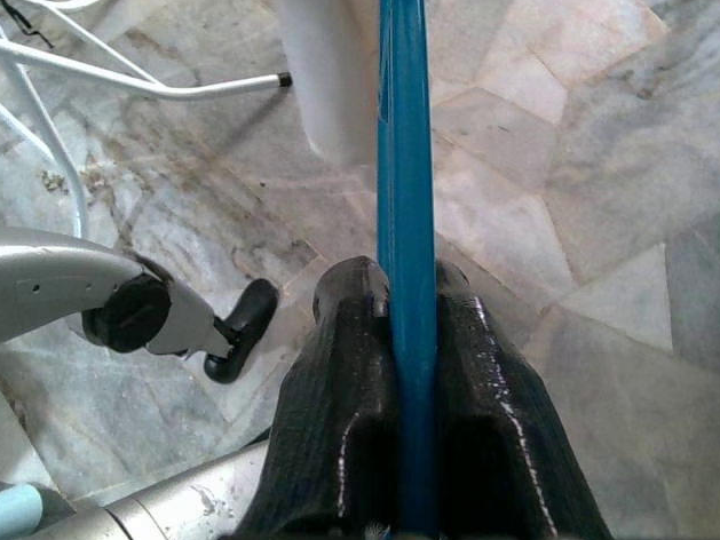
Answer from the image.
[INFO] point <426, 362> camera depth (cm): 6.4
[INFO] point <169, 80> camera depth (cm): 95.5
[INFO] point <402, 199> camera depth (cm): 6.9
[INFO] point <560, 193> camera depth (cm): 74.1
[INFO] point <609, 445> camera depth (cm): 64.7
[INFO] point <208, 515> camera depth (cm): 24.5
